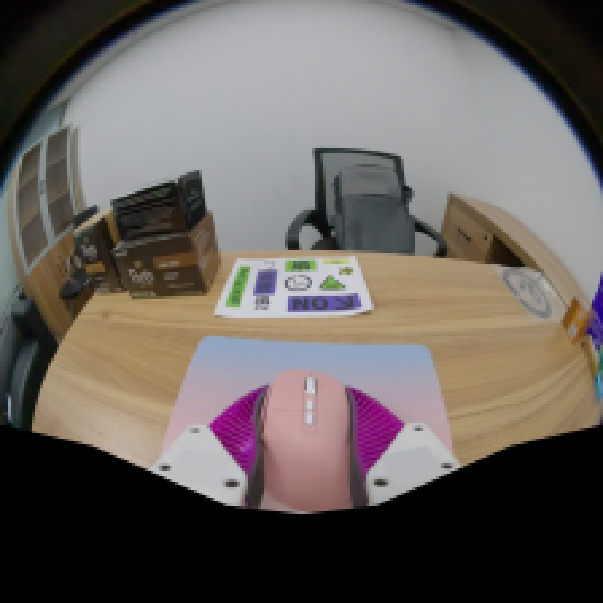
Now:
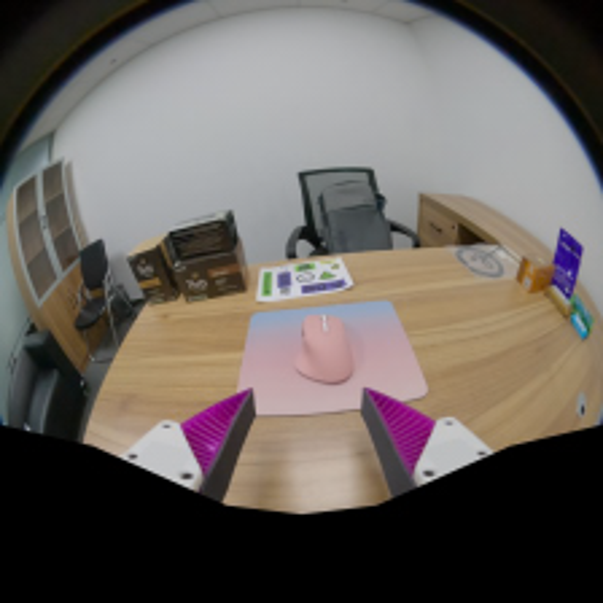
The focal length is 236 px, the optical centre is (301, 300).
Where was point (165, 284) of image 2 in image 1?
[109, 270]
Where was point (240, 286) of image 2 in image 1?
[199, 285]
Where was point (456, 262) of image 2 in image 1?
[505, 289]
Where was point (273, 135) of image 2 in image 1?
[291, 108]
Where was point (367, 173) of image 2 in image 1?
[394, 160]
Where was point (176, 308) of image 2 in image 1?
[119, 305]
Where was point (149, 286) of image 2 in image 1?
[94, 272]
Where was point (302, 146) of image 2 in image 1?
[323, 123]
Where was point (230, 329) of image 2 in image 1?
[166, 358]
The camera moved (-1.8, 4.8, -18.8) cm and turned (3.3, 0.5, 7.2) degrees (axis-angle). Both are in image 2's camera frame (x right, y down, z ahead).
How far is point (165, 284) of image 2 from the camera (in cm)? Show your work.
In image 1: (109, 270)
Lens distortion: too large to triangulate
Depth by eye ≈ 49.1 cm
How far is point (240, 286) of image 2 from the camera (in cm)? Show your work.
In image 1: (199, 285)
Lens distortion: too large to triangulate
Depth by eye ≈ 50.1 cm
